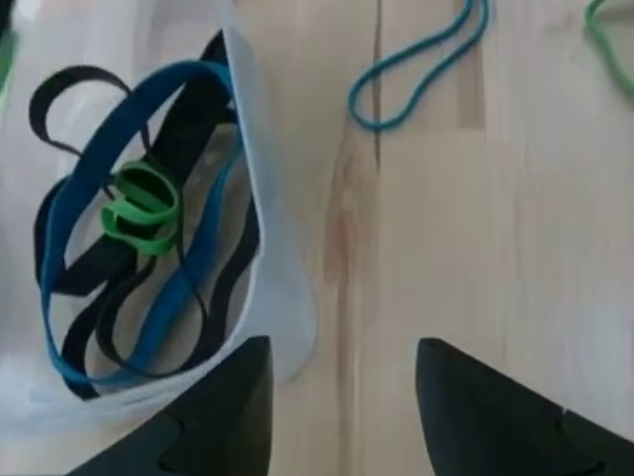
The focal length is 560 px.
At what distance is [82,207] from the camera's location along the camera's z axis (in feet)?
0.836

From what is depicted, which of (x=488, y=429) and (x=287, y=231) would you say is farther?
(x=287, y=231)

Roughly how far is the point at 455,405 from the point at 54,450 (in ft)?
0.739

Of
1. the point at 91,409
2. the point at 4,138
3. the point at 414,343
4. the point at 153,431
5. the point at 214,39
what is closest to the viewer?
the point at 153,431

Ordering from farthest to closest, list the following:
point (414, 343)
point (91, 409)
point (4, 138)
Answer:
point (4, 138)
point (91, 409)
point (414, 343)

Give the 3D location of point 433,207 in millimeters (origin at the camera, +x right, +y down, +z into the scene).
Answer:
(46, -12, 228)

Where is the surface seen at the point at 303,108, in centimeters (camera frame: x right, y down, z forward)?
(-0.7, -6.0, 26.4)

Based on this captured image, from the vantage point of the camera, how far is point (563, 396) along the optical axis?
7.51 inches

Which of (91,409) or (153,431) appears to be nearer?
(153,431)

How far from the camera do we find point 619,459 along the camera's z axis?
2.44 inches

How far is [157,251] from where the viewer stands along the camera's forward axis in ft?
0.766

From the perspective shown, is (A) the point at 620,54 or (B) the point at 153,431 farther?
(A) the point at 620,54

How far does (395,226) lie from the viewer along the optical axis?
9.07 inches

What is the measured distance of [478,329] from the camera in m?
0.207

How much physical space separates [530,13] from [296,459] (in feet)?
0.677

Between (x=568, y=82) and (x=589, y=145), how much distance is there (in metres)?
0.029

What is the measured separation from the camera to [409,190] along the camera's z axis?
0.234m

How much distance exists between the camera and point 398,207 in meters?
0.232

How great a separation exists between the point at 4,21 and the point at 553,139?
0.196 meters

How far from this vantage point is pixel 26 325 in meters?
0.275

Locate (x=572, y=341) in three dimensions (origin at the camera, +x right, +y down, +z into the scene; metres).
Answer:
(0.088, 0.036, 0.196)

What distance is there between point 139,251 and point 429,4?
0.170 meters

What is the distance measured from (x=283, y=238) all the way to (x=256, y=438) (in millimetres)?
164
